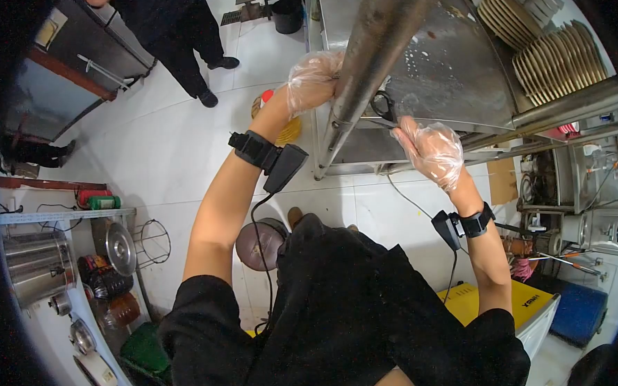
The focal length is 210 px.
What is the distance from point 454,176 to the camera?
250 millimetres

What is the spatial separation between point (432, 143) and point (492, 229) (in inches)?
6.44

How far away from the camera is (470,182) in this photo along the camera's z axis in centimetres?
25.3

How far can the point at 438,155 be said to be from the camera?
24.6 centimetres

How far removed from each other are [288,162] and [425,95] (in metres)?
0.26

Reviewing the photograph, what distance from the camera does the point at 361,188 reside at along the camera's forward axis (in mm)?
1346

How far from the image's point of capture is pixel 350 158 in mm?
723

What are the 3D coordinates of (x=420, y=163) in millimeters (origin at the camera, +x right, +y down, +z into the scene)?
(158, -42, 272)

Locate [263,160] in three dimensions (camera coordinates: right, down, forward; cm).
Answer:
(-5.9, -4.3, 27.3)

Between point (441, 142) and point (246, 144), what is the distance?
25.5 cm

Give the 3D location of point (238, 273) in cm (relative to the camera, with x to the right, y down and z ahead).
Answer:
(-47.5, 53.2, 129.3)

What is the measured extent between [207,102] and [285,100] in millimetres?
1366

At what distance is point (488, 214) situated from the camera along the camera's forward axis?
0.23m

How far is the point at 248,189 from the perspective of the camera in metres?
0.28

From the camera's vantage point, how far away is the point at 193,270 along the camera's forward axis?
213 millimetres

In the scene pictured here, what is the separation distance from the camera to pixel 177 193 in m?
1.34
